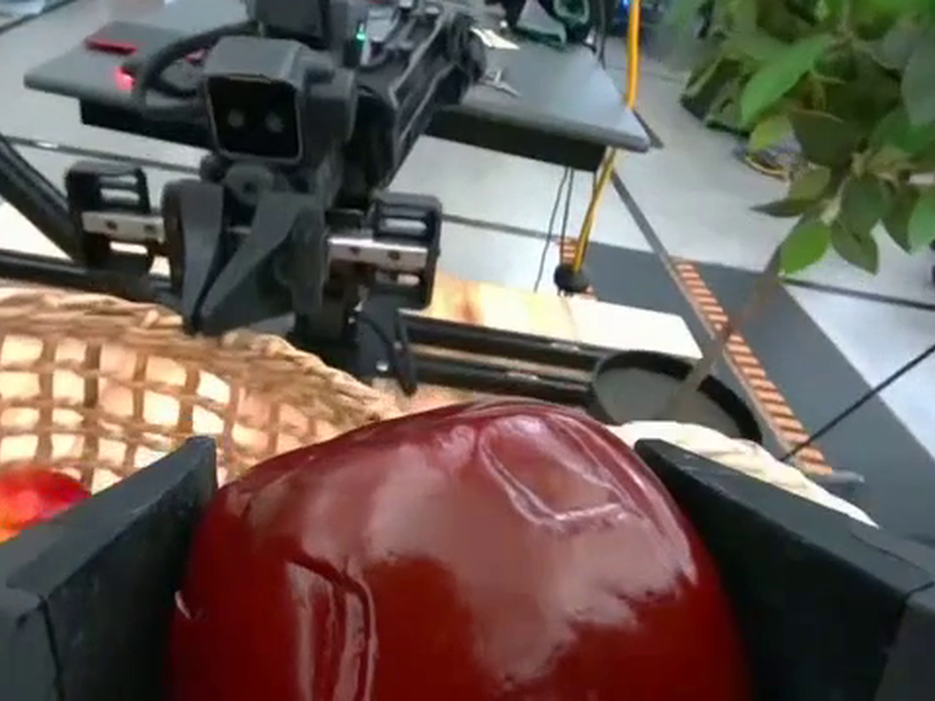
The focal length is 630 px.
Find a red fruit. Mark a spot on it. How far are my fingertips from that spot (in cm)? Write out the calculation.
Where the fingertips would meet: at (436, 464), depth ≈ 10.9 cm
Red fruit: at (454, 555), depth ≈ 7.2 cm
Forward = object depth - fingertip depth = 7.2 - 10.9 = -3.7 cm
Right of the fingertips ≈ -0.1 cm
Down from the fingertips ≈ 0.4 cm
Distance = √(forward² + right² + down²) = √((-3.7)² + (-0.1)² + 0.4²) = 3.7 cm
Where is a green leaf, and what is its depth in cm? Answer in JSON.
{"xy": [789, 67], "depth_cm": 29.2}
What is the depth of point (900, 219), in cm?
29.3
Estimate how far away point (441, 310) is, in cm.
64.7
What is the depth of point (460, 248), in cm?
239.3
